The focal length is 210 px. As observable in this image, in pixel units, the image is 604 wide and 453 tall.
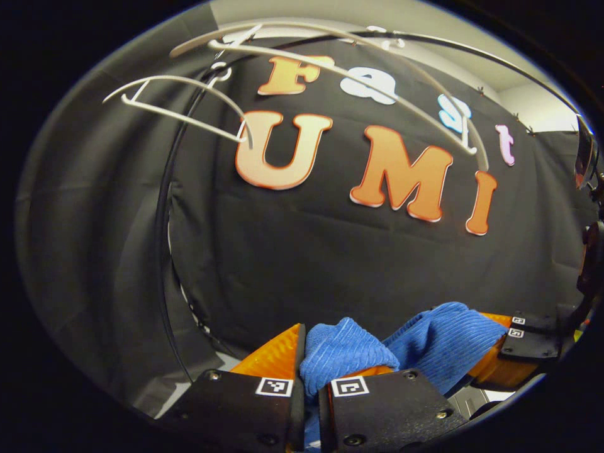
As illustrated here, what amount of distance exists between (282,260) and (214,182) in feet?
1.276

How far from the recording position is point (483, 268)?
0.566m

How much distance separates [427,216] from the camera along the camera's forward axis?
558 millimetres

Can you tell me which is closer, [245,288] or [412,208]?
[412,208]

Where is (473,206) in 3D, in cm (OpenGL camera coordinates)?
(62.9, 8.8, -53.9)

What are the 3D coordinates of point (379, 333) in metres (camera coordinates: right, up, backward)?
(0.301, -0.485, -0.651)

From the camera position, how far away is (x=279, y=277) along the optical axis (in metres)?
0.661

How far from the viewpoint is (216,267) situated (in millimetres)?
707

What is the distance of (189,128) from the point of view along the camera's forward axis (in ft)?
1.971

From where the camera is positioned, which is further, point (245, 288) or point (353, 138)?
point (245, 288)

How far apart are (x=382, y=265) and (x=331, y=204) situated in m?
0.277

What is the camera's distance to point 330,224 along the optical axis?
23.83 inches

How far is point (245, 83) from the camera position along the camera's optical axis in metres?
0.578

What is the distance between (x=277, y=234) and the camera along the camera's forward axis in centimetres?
63.5

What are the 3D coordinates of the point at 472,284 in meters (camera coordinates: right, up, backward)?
(0.706, -0.272, -0.581)

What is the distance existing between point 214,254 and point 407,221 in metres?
0.687

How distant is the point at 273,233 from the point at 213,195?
265 millimetres

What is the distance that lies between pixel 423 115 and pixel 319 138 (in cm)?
40.5

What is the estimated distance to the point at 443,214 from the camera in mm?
555

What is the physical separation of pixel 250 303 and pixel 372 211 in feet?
1.904
